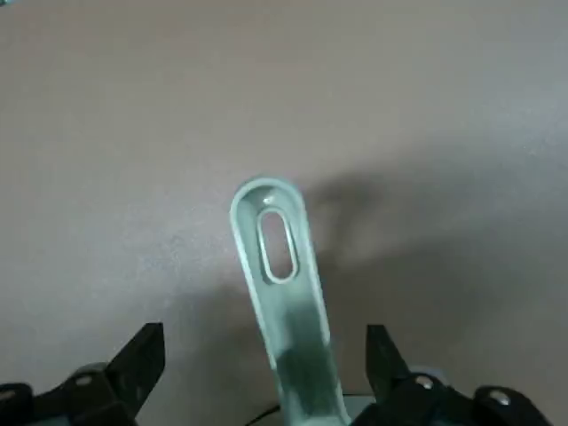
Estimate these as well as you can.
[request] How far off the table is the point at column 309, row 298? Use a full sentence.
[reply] Relative to the table, the height of the point at column 309, row 298 is 2.9 inches.
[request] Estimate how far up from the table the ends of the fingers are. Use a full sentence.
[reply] To bring its tips level with the table, the hand must descend 2.9 inches.
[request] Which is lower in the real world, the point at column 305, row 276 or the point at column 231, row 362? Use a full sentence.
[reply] Of the point at column 305, row 276 and the point at column 231, row 362, the point at column 231, row 362 is lower.
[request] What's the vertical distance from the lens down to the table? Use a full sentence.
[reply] The lens's height over the table is 9.1 inches.
